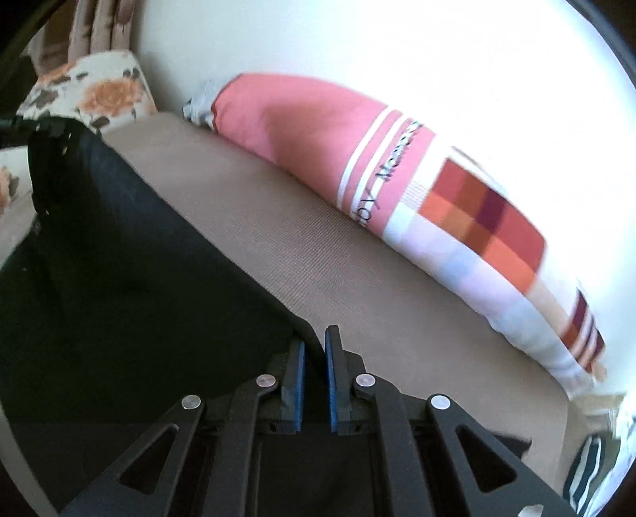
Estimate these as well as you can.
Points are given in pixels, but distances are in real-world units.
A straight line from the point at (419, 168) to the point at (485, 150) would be 0.121 m long.
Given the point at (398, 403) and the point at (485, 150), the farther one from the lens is the point at (485, 150).
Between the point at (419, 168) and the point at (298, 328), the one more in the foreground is the point at (298, 328).
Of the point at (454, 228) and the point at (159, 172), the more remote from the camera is the point at (159, 172).
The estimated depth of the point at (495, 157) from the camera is 0.244 m.
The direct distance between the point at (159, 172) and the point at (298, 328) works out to 0.360 m.
